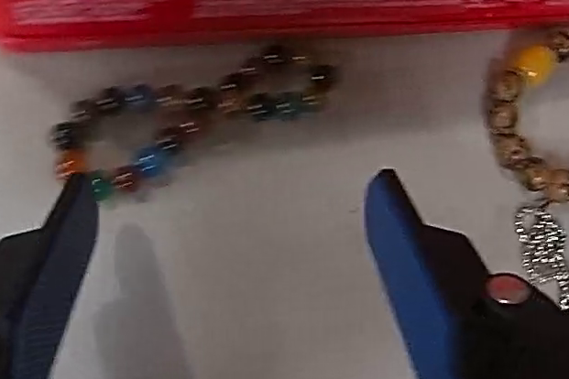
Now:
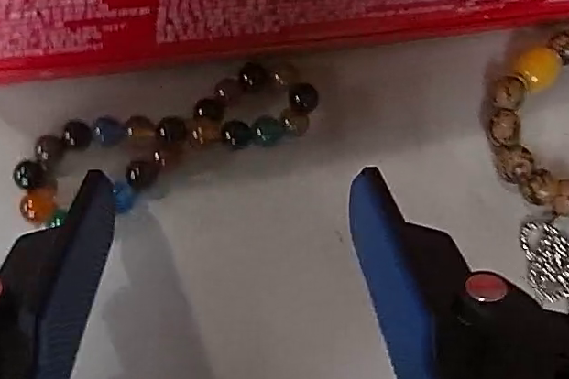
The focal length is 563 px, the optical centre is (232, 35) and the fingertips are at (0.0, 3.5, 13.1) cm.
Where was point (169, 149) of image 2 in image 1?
[200, 117]
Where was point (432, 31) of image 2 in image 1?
[440, 26]
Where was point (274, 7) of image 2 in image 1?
out of view
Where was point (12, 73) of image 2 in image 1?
[57, 40]
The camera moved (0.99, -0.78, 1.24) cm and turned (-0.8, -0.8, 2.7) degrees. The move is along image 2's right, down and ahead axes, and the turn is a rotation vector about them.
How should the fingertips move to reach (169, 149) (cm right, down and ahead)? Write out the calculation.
In image 1: (200, 117)
Lens distortion: small
Without the rotation = (200, 117) rotated by (0.8, 0.8, -2.7) degrees = (212, 110)
Shift in x = 212 − 169 = 43 px
Pixels from centre = 212 − 232 = -20 px
Depth = (focal length × move right − pixels from centre × move ahead) / shift = (563 × 0.99 − (-20) × 1.24) / 43 = (557.37 − (-24.8)) / 43 = 582.17 / 43 = 13.5 cm
Right of the camera = (x − centre x) × depth / focal length = (169 − 232) × 13.5 / 563 = -1.5 cm
Down from the camera = (y − centre y) × depth / focal length = (149 − 35) × 13.5 / 563 = 2.7 cm
Offset = (right, down, depth) − fingertips = (-1.5, 2.7, 13.5) − (0.0, 3.5, 13.1) = (-1.5, -0.8, 0.4) cm
If I closed now, would that point be between the fingertips? maybe
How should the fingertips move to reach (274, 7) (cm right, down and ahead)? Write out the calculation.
In image 1: out of view, so can't triangulate
Depth by eye ≈ 12.4 cm
Right of the camera = (x − centre x) × depth / focal length = (274 − 232) × 12.4 / 563 = 0.9 cm
Down from the camera = (y − centre y) × depth / focal length = (7 − 35) × 12.4 / 563 = -0.6 cm
Offset = (right, down, depth) − fingertips = (0.9, -0.6, 12.4) − (0.0, 3.5, 13.1) = (0.9, -4.1, -0.7) cm
If I closed now, would that point be between the fingertips? no
